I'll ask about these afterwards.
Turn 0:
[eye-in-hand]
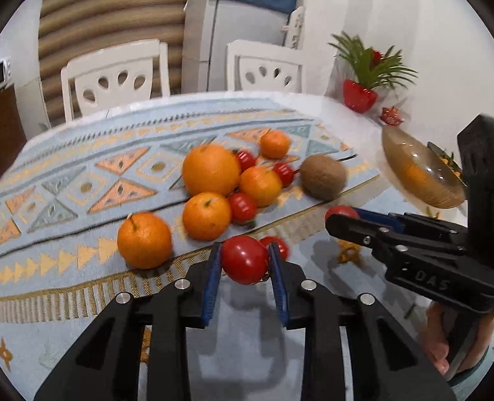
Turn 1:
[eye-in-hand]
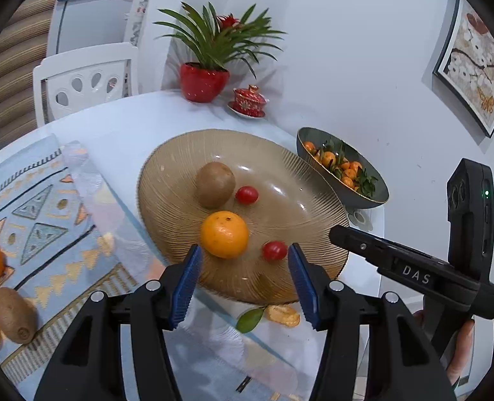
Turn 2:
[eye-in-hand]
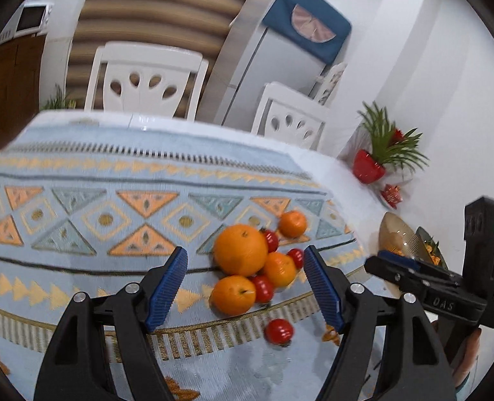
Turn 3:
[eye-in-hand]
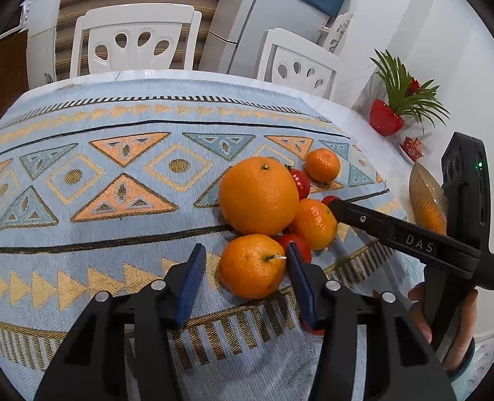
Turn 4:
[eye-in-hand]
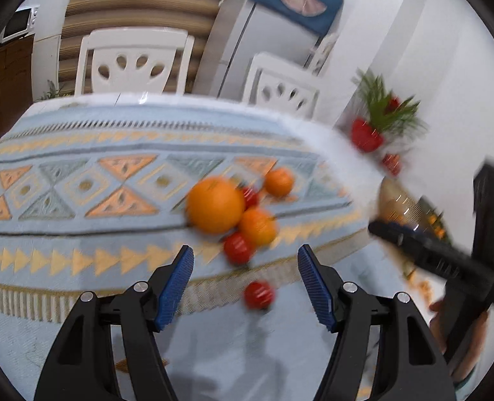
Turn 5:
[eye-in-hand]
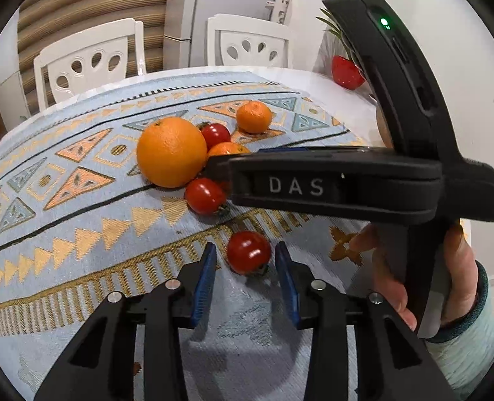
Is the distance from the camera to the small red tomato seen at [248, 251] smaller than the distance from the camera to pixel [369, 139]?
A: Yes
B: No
A
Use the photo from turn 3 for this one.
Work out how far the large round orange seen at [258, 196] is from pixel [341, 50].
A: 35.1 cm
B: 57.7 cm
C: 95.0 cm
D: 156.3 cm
C
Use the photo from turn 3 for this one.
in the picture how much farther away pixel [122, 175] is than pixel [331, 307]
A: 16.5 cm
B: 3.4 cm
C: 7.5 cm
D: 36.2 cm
C
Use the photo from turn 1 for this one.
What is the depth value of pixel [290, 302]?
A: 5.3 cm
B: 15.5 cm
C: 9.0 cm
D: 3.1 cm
B
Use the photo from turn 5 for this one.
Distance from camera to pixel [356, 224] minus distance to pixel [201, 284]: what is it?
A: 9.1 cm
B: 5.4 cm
A
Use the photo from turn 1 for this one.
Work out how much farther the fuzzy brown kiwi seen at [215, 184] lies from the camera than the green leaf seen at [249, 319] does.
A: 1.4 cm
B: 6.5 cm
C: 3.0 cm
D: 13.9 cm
B
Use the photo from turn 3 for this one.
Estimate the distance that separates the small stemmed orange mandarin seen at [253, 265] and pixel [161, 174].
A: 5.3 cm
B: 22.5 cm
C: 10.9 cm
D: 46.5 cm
C
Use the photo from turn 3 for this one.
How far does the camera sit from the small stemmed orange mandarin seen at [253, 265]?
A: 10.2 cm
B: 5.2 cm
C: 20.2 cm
A
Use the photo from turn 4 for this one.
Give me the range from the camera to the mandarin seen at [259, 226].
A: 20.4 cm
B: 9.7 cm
A
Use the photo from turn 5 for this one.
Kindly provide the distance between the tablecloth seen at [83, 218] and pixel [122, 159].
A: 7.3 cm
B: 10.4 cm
A
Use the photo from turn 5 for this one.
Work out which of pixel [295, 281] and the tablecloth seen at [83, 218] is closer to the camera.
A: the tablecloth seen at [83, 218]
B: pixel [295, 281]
B
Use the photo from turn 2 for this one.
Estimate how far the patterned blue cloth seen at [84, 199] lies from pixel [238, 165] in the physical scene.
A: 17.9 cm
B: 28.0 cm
B
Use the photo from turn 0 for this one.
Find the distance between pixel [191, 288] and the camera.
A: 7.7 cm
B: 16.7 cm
A
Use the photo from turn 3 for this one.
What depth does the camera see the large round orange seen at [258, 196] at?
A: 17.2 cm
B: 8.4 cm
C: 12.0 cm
C
